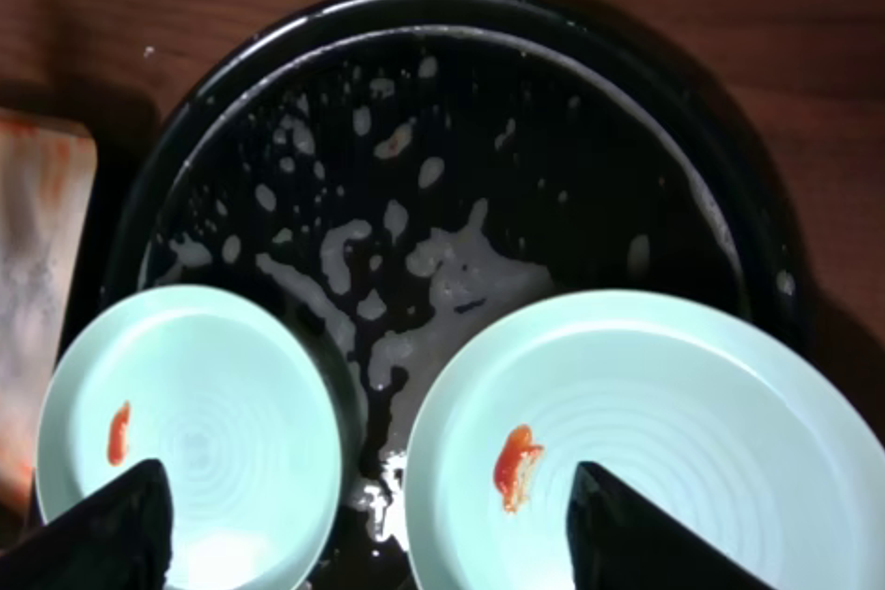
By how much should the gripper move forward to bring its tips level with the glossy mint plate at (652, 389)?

13.8 centimeters or so.

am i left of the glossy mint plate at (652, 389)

Yes

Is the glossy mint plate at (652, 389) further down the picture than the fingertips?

No.

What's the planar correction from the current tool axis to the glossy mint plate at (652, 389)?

You'd move 11.8 centimeters right and 6.8 centimeters down.

